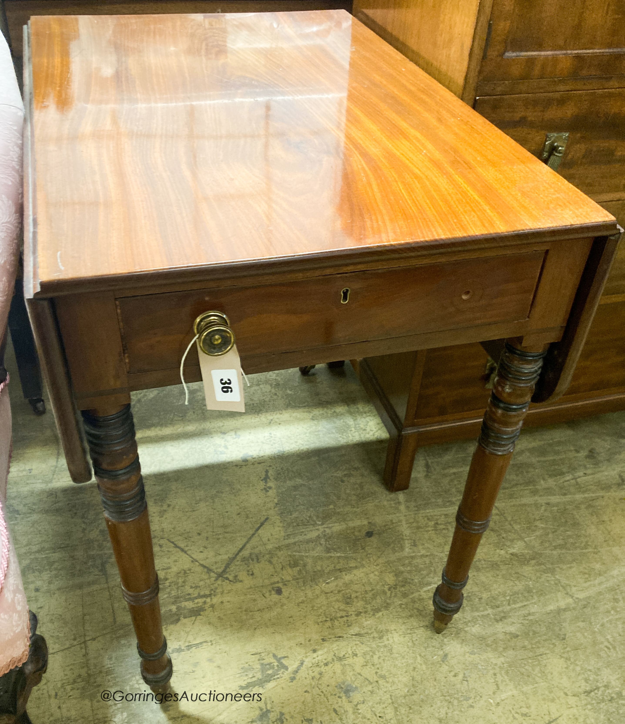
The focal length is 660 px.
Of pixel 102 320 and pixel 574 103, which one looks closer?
pixel 102 320

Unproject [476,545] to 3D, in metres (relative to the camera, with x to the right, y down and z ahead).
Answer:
(0.29, 0.32, 1.16)

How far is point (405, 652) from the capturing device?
4.04 ft

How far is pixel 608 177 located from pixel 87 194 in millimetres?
958

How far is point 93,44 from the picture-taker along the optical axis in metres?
1.29

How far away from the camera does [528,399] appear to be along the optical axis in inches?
38.8

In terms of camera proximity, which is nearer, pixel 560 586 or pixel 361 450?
pixel 560 586

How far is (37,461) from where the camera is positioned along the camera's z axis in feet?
5.20

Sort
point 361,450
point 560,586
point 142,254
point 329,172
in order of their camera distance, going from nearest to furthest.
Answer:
point 142,254 → point 329,172 → point 560,586 → point 361,450

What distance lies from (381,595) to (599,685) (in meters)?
0.42

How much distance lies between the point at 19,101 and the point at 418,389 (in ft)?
3.23

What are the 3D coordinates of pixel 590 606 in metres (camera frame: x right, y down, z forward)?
(0.56, 0.49, 1.32)

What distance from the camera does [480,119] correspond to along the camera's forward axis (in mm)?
1051

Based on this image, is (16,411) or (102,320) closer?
(102,320)

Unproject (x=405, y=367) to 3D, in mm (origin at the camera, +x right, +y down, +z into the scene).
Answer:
(197, 11, 1405)

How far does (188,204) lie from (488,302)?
398 millimetres

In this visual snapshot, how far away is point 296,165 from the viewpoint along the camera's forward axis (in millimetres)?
888

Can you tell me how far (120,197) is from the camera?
802 millimetres

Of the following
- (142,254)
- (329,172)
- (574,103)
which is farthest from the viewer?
(574,103)

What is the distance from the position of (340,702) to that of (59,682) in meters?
0.50

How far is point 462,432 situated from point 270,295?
3.03 ft

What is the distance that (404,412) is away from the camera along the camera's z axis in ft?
4.73

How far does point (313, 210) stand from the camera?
797mm
